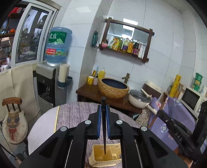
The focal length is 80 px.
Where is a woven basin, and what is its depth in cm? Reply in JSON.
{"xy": [113, 87], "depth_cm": 81.4}
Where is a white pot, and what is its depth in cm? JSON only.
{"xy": [140, 99], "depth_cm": 75.5}
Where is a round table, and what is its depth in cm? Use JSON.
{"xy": [72, 113], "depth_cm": 52.2}
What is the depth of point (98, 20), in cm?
75.0
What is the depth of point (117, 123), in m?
0.075
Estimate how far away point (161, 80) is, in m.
1.059
